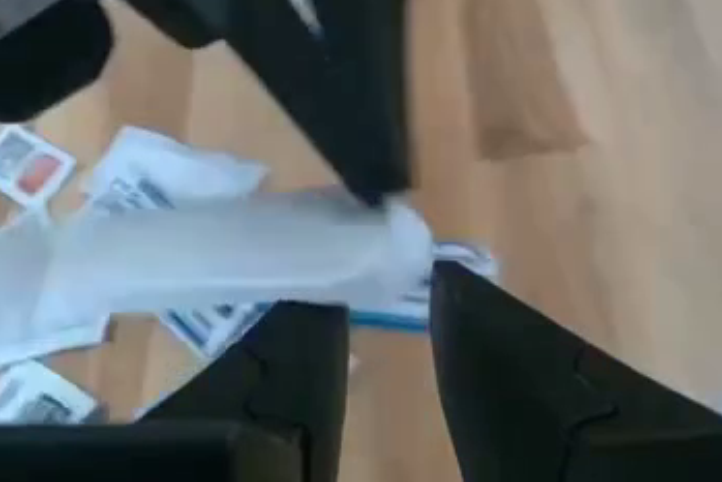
<question>The long plain white packet at (305, 247): how far in front of the fingers, along the direction the hand points? Use a full sentence.</question>
<answer>The forward offset of the long plain white packet at (305, 247) from the gripper's fingertips along the tool axis is 1.4 cm.</answer>
<question>What's the lateral misalignment of the long plain white packet at (305, 247) relative to the jaws? Use a full sentence.</question>
<answer>The left/right displacement of the long plain white packet at (305, 247) relative to the tool tip is 1.5 cm to the left.</answer>
